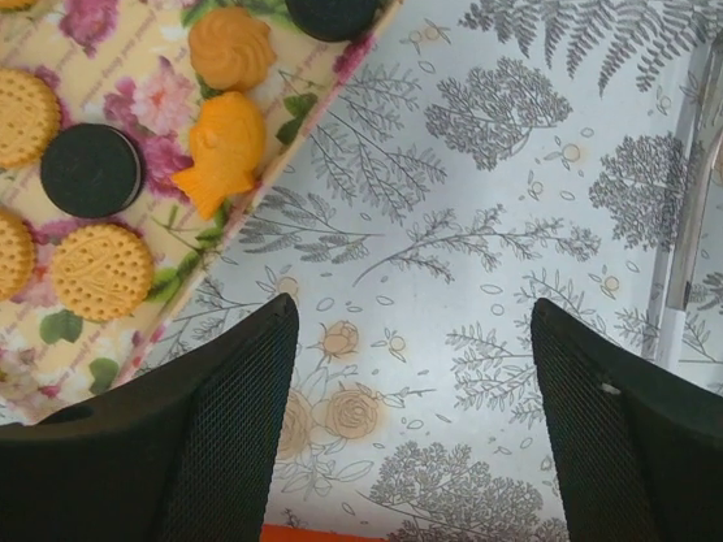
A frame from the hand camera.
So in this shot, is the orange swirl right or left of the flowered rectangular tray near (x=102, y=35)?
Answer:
Right
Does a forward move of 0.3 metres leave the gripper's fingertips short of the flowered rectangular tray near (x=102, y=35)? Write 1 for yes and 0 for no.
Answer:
0
